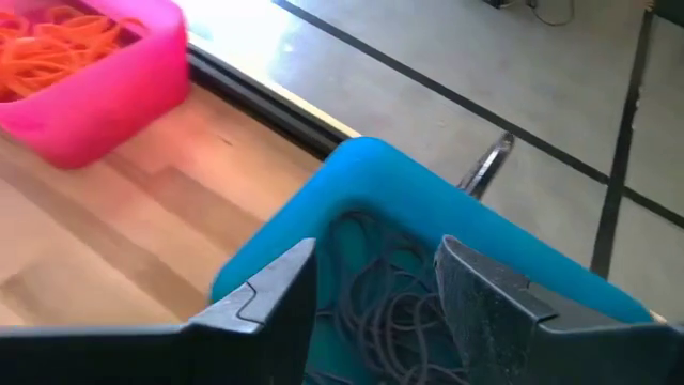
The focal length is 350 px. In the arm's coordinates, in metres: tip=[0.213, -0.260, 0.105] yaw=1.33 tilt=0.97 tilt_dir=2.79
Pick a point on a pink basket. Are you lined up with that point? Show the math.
Pink basket: at (77, 118)
Spot straight below the gripper: (335, 333)
Gap right in the picture ≈ -0.160 m
Gap up in the picture ≈ 0.102 m
Picture right, in the arm's axes = (cos(yaw), sin(yaw)) = (cos(1.33), sin(1.33)) = (0.238, 0.971)
Picture up, in the arm's axes = (-sin(yaw), cos(yaw)) = (-0.971, 0.238)
Move = gap right · picture right + gap up · picture up = -0.160 · (0.238, 0.971) + 0.102 · (-0.971, 0.238) = (-0.137, -0.131) m
Target = tip + move = (0.213, -0.260) + (-0.137, -0.131) = (0.076, -0.391) m
Length of the move = √((-0.137)² + (-0.131)²) = 0.190 m
Lined up (within 0.02 m)? 0.190 ≥ 0.02, so no
